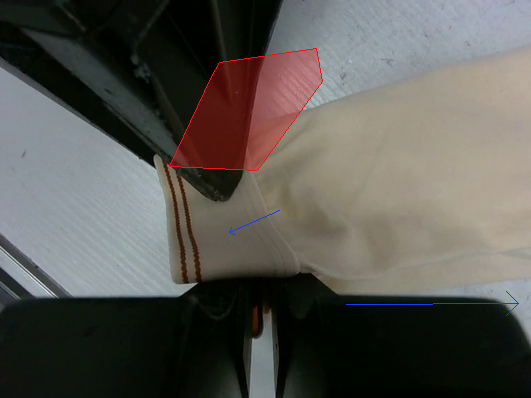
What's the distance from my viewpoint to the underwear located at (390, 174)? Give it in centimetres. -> Maybe 14.2 centimeters.
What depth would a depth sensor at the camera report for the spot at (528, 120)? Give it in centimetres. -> Roughly 13.7 centimeters.
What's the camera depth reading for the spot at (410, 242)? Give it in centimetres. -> Roughly 14.3 centimeters.
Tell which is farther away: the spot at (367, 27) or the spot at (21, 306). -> Farther: the spot at (367, 27)
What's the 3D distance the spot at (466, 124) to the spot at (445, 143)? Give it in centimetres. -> ~1.2 centimeters
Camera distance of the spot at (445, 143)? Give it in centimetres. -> About 14.1 centimeters.
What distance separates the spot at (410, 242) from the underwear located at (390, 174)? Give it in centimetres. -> roughly 3.1 centimeters
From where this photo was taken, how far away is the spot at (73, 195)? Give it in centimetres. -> It's roughly 16.0 centimeters from the lens.
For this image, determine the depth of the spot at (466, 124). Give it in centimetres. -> The depth is 14.0 centimeters.
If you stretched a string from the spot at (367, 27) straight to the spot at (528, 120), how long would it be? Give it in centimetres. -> Around 7.9 centimeters, point to point.
